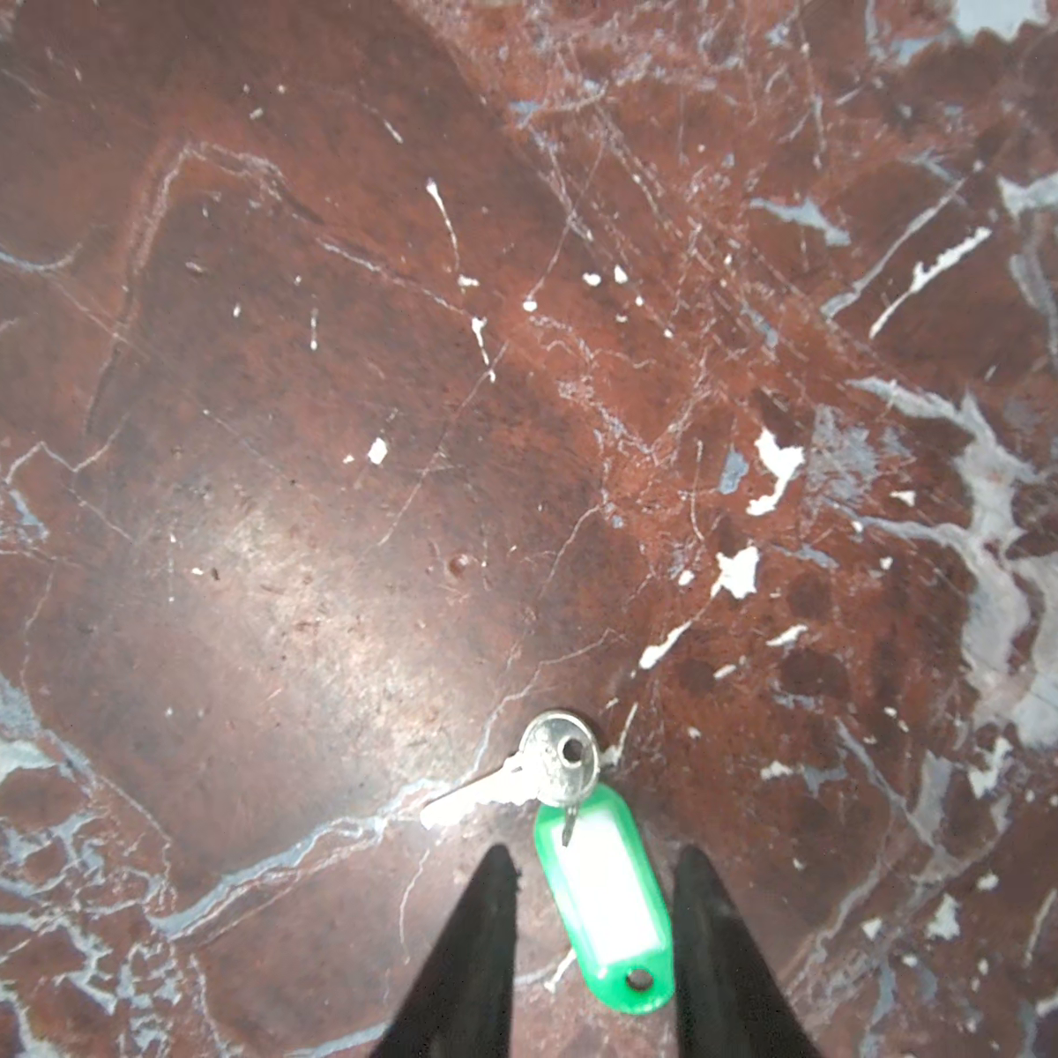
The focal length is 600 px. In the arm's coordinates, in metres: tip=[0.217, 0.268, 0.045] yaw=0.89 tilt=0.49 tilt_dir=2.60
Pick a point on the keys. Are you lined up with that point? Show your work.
Keys: pixel (553, 760)
Going straight down, the gripper lands at: (592, 787)
Offset right in the image ≈ -0.009 m
Offset up in the image ≈ 0.004 m
Image right, in the arm's axes = (cos(yaw), sin(yaw)) = (cos(0.89), sin(0.89)) = (0.629, 0.777)
Image up, in the arm's axes = (-sin(yaw), cos(yaw)) = (-0.777, 0.629)
Move = offset right · image right + offset up · image up = -0.009 · (0.629, 0.777) + 0.004 · (-0.777, 0.629) = (-0.009, -0.004) m
Target = tip + move = (0.217, 0.268) + (-0.009, -0.004) = (0.208, 0.264) m
Distance to move = √((-0.009)² + (-0.004)²) = 0.010 m
Lined up (within 0.02 m)? 0.010 < 0.02, so yes
